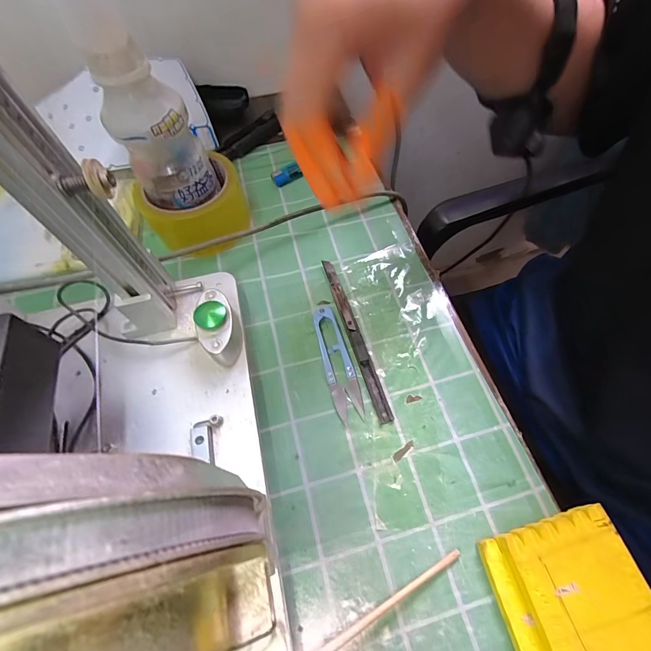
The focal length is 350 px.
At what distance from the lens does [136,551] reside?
7.5 cm

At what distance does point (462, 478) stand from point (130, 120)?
35.6cm

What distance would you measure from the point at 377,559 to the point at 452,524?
5.6 centimetres

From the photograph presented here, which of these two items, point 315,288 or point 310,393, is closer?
point 310,393

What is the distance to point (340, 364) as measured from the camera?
0.949 feet

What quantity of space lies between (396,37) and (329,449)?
261mm

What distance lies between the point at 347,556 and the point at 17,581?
0.666 ft

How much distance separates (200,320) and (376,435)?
15.6 centimetres

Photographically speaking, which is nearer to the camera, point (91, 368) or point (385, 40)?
point (385, 40)

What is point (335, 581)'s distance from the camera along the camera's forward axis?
0.216 metres

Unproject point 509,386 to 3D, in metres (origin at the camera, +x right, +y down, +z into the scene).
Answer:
(0.202, 0.068, 0.359)

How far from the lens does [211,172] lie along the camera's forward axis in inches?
13.57

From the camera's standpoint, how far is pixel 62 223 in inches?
8.30

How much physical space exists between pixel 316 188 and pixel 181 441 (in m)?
0.201

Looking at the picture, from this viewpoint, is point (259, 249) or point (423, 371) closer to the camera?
point (423, 371)

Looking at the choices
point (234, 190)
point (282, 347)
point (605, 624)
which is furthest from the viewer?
point (234, 190)

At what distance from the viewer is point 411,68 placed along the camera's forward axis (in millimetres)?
205

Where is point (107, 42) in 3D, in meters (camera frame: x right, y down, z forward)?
(-0.138, -0.182, 0.249)

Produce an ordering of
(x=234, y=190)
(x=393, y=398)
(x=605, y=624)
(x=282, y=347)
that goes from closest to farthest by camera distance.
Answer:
1. (x=605, y=624)
2. (x=393, y=398)
3. (x=282, y=347)
4. (x=234, y=190)

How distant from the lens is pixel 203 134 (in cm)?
44.0

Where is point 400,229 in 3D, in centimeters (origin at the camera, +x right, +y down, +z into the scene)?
(8.0, -9.8, 36.4)

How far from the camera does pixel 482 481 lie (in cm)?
23.4

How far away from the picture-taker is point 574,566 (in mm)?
182
